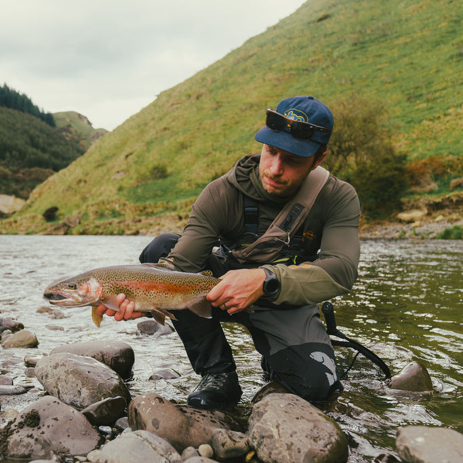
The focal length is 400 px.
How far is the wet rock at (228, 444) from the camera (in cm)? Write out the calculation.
Edges: (211, 445), (249, 445)
Real size ≈ 24.9 cm
Size in the image = 249 - 211 = 38 px
Distance = focal length × real size / size in the image = 400 × 24.9 / 38 = 262.1 cm
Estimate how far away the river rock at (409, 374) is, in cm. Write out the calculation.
Edges: (389, 384), (432, 384)
Real size ≈ 37.5 cm
Size in the image = 432 - 389 = 43 px
Distance = focal length × real size / size in the image = 400 × 37.5 / 43 = 348.8 cm
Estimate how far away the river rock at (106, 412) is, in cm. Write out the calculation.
Edges: (87, 418), (126, 402)
Real size ≈ 32.6 cm
Size in the image = √((126 - 87)² + (418 - 402)²) = 42 px
Distance = focal length × real size / size in the image = 400 × 32.6 / 42 = 310.5 cm
